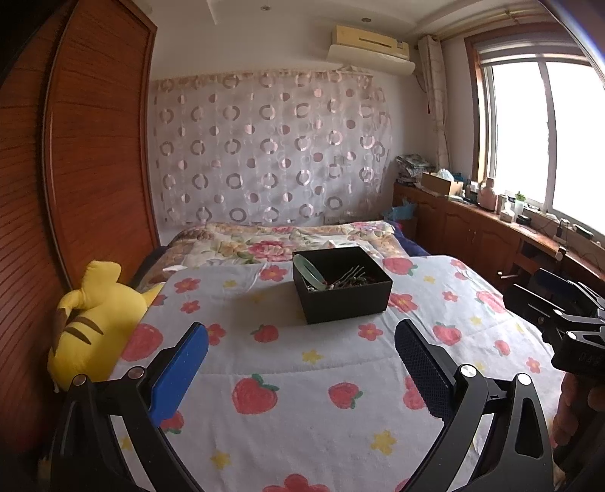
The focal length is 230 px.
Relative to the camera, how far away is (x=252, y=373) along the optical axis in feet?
0.79

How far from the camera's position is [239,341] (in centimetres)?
28.8

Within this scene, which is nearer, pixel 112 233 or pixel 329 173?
pixel 112 233

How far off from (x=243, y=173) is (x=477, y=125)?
2.19 metres

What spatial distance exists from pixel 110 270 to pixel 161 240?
73.35 inches

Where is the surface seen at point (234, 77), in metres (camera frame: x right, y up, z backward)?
(-0.613, 1.617, -1.568)

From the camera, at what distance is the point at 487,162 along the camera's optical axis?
1.46 meters

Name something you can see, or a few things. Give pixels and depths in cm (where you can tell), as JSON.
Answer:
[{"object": "pale green bangle", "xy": [309, 271]}, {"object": "square black cardboard box", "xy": [342, 290], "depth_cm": 30.4}]

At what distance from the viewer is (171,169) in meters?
1.81

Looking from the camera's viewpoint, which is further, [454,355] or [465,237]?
[465,237]

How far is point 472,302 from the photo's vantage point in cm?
34.6

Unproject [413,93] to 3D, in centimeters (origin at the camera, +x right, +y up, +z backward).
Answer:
(118.7, 175.9, -182.4)

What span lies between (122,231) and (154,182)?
51.52 inches

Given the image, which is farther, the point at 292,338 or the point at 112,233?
the point at 112,233

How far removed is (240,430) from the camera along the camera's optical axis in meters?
0.17

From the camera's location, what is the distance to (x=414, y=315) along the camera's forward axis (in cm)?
33.2

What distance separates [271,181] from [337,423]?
2.08 meters

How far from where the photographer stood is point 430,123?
1833mm
